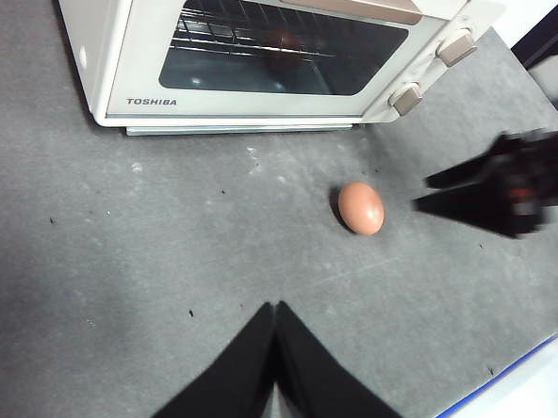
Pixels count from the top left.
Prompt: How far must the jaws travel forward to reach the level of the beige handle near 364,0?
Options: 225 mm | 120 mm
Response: 225 mm

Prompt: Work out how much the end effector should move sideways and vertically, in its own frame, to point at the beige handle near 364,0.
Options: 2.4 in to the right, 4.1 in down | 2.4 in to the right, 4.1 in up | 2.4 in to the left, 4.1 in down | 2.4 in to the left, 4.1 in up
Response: 2.4 in to the right, 4.1 in up

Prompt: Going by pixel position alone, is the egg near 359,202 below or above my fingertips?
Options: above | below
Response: above

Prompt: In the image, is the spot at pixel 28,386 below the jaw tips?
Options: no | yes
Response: yes

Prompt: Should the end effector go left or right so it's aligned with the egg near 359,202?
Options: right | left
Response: right

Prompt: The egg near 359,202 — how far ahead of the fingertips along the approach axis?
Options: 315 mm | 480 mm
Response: 315 mm

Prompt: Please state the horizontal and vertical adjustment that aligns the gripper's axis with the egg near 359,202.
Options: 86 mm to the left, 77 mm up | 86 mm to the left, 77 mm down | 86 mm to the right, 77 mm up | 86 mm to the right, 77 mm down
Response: 86 mm to the right, 77 mm down

